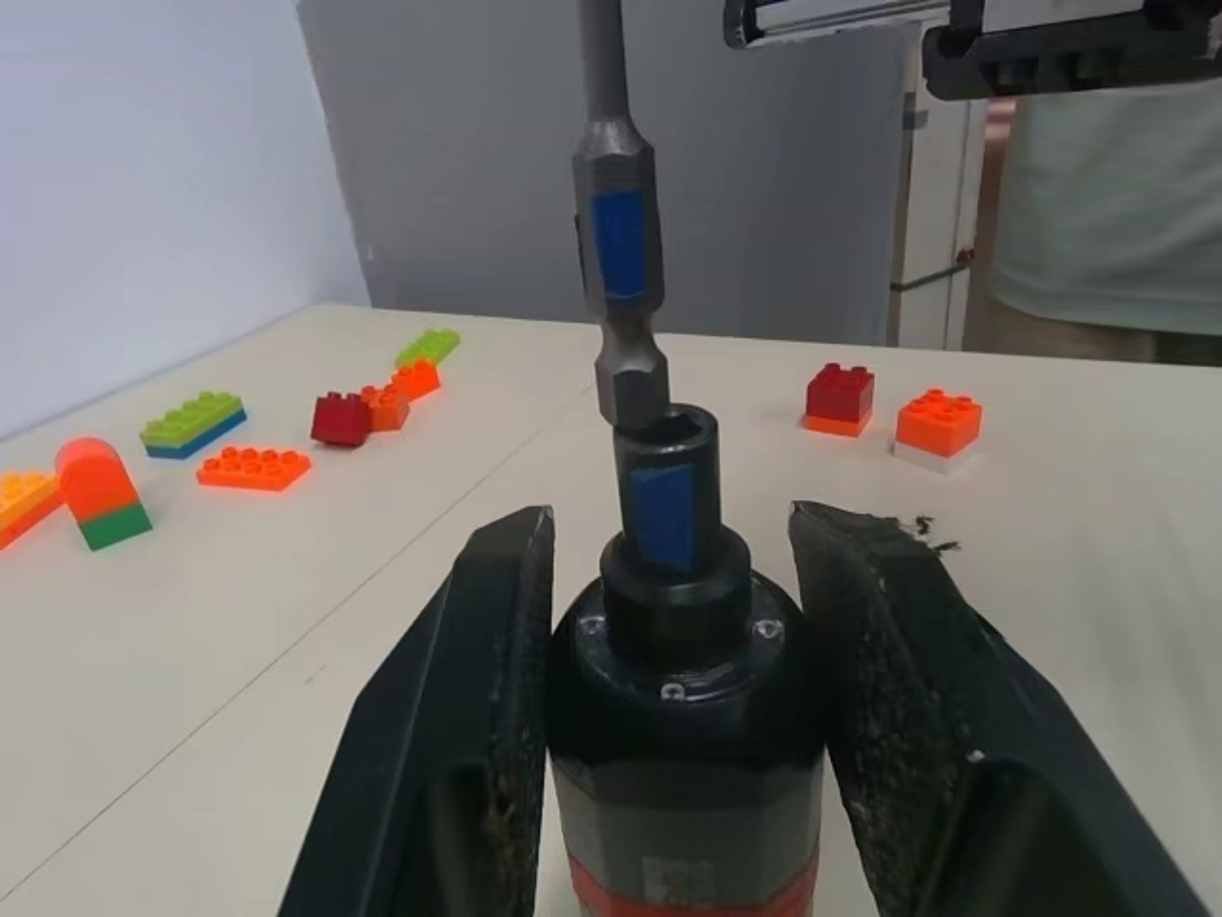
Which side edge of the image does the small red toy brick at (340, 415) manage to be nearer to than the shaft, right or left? Left
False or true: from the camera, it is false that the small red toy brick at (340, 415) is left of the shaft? False
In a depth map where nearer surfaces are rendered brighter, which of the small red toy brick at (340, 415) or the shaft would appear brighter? The shaft
